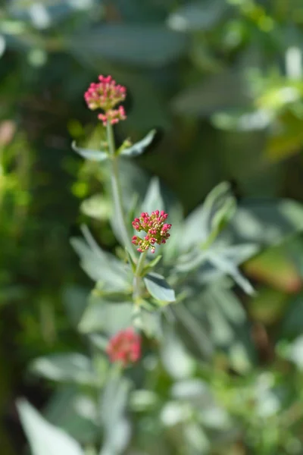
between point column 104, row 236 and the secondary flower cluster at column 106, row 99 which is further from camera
Point column 104, row 236

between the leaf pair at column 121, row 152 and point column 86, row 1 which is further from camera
Point column 86, row 1

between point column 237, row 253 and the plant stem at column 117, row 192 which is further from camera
Point column 237, row 253

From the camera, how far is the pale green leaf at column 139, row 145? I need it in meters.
Around 0.611m

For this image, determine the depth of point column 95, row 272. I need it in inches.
Around 25.4in

